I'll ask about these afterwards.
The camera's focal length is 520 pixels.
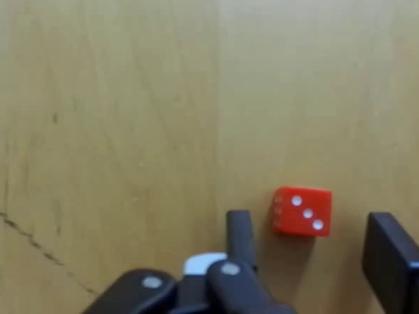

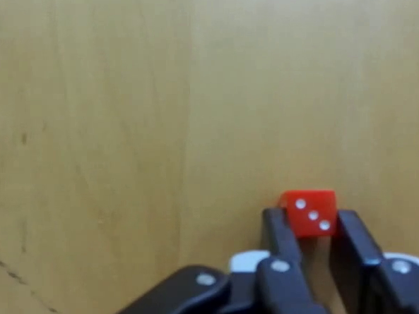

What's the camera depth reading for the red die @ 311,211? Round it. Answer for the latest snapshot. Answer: The camera's distance to the red die @ 311,211 comes out to 17 cm.
